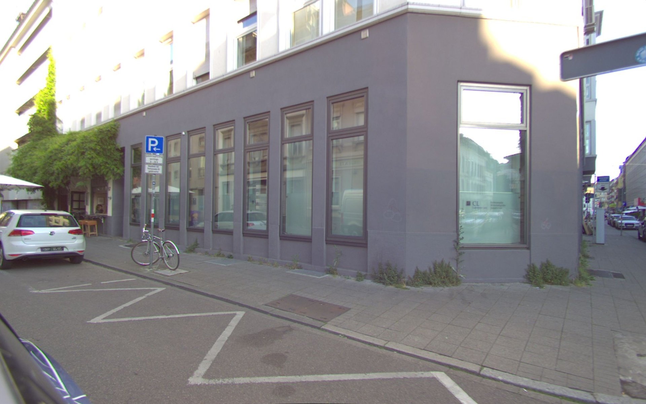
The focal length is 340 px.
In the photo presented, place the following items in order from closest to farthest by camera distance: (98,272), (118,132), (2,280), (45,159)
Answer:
(2,280) → (98,272) → (118,132) → (45,159)

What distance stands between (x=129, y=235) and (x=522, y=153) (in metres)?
13.9

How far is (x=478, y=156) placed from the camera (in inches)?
272

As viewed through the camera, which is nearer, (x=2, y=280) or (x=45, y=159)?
(x=2, y=280)

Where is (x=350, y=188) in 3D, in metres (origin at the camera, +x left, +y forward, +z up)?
(-0.73, 7.61, 0.27)

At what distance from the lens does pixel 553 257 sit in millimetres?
6598

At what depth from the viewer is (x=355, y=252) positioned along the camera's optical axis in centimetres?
703

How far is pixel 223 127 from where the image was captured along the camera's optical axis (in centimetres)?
990

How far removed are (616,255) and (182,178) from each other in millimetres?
14510

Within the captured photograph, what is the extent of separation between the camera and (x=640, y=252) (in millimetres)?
12078

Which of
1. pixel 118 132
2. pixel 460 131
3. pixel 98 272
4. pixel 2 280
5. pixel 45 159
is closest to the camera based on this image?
pixel 460 131

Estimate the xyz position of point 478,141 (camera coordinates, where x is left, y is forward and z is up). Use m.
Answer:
(-3.32, 6.93, 1.20)

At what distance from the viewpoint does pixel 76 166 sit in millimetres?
14104

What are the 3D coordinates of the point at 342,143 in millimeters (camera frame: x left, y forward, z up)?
(-563, 7780, 1297)

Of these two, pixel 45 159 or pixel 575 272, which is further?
pixel 45 159

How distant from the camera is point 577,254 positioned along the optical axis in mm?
6566

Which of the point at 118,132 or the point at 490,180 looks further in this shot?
the point at 118,132

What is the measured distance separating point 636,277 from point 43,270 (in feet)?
45.1

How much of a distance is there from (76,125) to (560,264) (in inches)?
850

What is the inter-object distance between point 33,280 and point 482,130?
989 cm

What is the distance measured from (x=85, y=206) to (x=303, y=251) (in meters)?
14.5

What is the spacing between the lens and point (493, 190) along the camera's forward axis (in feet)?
22.8

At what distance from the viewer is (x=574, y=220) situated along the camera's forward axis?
6.64 metres
